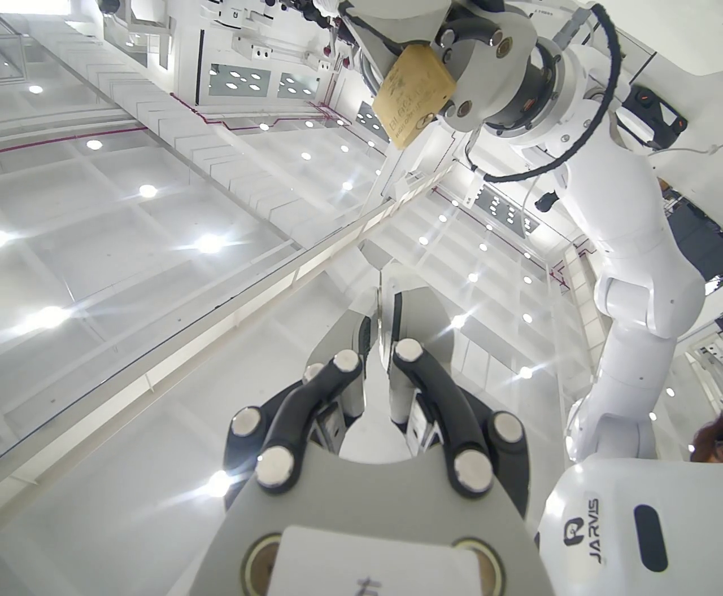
What's the minimum gripper opening that fits around the padlock near (412, 96) in centimeters? Number only.

4.1

If you measured straight from the key near (380, 307) to the padlock near (412, 96) with a ruler, what would you get in centimeters? Number only.

10.7

